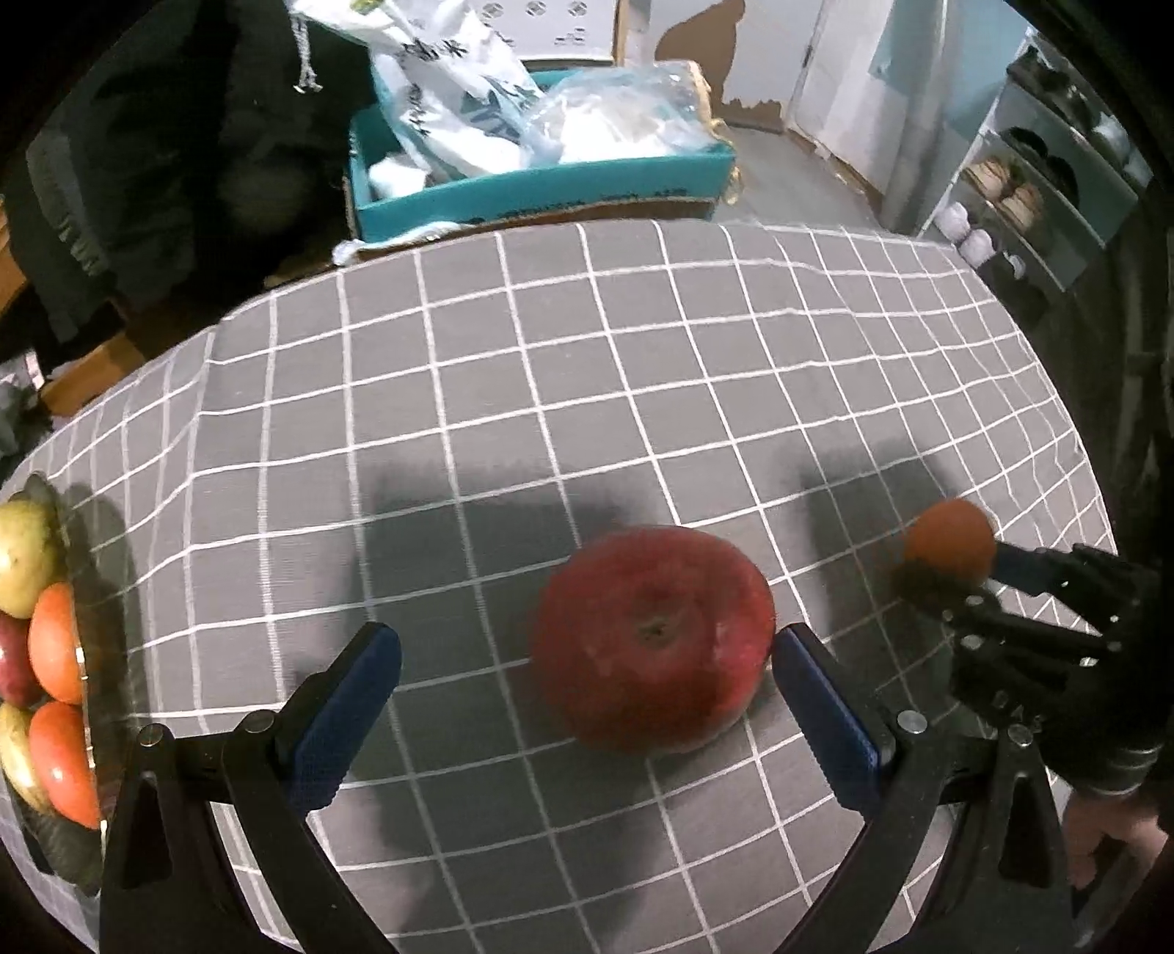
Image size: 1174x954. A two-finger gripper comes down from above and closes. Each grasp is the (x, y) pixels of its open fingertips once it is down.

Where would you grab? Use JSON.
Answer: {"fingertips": [[587, 520], [695, 774]]}

